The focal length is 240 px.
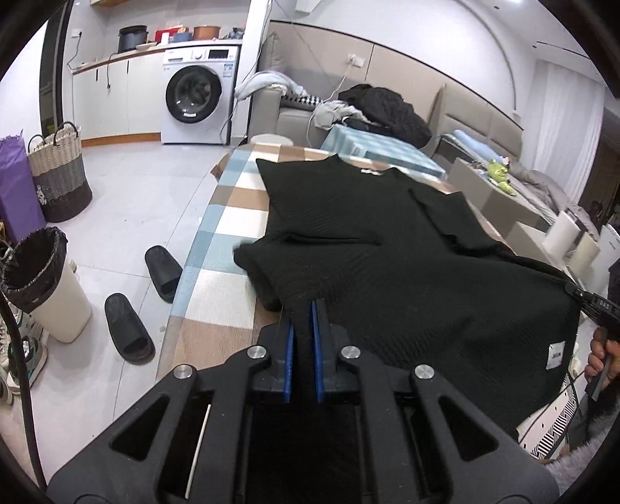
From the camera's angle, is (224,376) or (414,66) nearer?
(224,376)

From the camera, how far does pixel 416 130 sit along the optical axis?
179.1 cm

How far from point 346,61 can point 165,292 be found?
2972 mm

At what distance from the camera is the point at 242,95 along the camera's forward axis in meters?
1.52

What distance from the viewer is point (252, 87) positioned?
4.850 feet

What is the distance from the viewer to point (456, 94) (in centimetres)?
238.4

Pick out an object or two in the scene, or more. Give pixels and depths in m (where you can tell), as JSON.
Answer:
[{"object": "checked bench", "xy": [217, 271], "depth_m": 0.267}, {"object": "black sweater", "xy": [388, 248]}]

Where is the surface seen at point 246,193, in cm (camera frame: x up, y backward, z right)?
(9.4, -41.2, -9.6)

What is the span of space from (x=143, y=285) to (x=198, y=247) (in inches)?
29.24

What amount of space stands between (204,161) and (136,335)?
150.8 centimetres

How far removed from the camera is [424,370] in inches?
2.52

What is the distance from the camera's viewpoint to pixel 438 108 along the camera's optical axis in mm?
2618

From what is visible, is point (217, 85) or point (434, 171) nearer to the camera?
point (434, 171)

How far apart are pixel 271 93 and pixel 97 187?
58.23 inches

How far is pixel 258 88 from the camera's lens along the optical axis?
1.49 metres

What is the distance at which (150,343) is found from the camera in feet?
2.07

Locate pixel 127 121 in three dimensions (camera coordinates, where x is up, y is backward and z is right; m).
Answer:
(1.287, -1.753, -1.793)

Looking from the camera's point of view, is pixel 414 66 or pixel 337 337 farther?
pixel 414 66
